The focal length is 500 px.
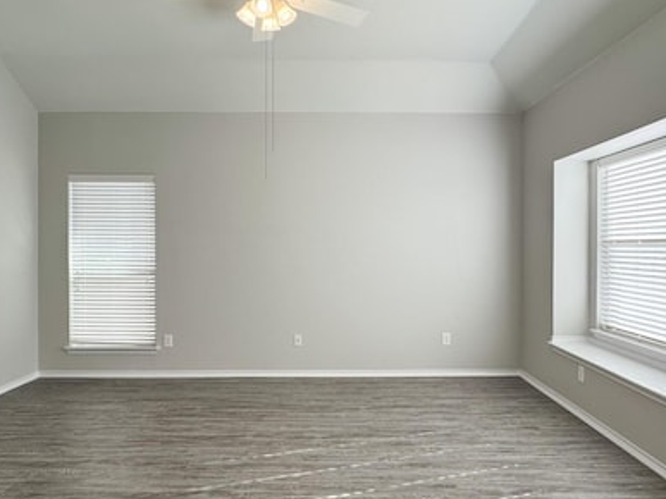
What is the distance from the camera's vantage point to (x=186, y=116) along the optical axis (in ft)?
18.2

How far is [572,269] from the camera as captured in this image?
4504mm

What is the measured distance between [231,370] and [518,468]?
3.30m

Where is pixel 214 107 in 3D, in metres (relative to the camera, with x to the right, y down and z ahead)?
(-1.23, -1.48, 5.49)

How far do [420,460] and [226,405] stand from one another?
6.48ft

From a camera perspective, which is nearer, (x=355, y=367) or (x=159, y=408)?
(x=159, y=408)

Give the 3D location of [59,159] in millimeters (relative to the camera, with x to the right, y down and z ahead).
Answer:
(-2874, -939, 5592)

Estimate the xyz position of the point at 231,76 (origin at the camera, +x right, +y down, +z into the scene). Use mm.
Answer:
(-989, -1703, 5185)

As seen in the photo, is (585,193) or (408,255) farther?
(408,255)

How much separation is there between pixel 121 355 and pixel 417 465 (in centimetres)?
367

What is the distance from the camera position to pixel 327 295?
543cm

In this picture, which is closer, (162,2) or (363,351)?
(162,2)

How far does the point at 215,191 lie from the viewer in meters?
5.53

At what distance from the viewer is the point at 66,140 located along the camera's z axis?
559 centimetres

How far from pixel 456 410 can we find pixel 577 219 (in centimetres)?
205

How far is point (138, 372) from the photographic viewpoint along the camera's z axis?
547 centimetres

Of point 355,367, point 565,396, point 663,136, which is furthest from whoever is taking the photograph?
point 355,367

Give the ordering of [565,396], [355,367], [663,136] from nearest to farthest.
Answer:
[663,136] → [565,396] → [355,367]

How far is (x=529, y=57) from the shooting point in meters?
4.34

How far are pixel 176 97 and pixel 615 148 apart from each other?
4.18m

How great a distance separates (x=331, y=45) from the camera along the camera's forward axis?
457 centimetres

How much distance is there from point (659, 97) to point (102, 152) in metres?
5.11

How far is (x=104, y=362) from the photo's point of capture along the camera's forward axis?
5500mm
